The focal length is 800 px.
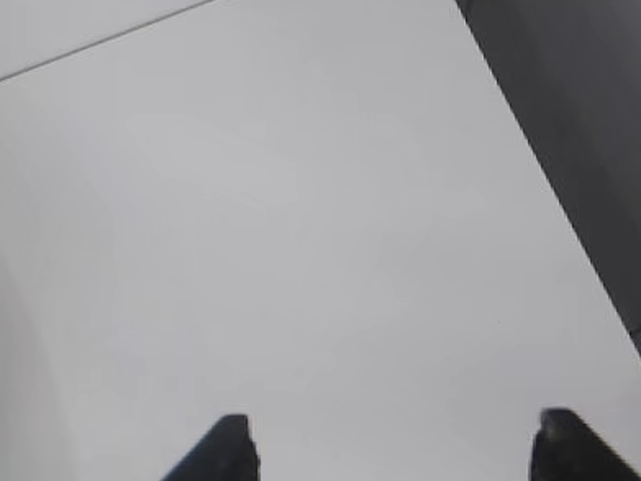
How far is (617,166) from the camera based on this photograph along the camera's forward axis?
70.9 centimetres

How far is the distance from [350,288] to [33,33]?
0.219m

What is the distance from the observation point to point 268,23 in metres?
0.455

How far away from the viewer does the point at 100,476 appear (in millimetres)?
400

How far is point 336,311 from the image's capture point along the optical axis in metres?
0.416

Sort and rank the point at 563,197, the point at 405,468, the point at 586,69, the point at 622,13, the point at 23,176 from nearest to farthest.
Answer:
the point at 405,468, the point at 23,176, the point at 622,13, the point at 586,69, the point at 563,197

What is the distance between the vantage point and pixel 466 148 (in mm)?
436

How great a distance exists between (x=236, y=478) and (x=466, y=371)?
32.0 cm

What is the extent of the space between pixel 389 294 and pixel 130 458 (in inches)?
5.94

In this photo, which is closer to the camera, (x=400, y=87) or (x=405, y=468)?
(x=405, y=468)

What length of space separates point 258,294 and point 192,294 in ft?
0.109

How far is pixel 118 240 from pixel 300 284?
3.78 inches

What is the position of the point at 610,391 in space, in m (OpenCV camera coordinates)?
(0.150, 0.078, 0.402)

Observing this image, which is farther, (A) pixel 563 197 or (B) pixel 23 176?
(A) pixel 563 197

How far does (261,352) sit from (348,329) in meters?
0.046

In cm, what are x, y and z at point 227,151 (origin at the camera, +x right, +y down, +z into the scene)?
(-4.9, -4.7, 43.8)

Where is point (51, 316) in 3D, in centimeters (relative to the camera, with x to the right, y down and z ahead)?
(-13.4, 3.8, 42.0)

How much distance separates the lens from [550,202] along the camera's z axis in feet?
1.404

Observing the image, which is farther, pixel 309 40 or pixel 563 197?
pixel 563 197

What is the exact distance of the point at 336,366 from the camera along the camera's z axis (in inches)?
16.11

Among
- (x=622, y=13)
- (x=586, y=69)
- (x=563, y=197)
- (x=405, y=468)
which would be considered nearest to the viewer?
(x=405, y=468)

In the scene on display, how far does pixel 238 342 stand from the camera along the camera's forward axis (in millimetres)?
413

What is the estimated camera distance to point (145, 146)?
1.442 feet
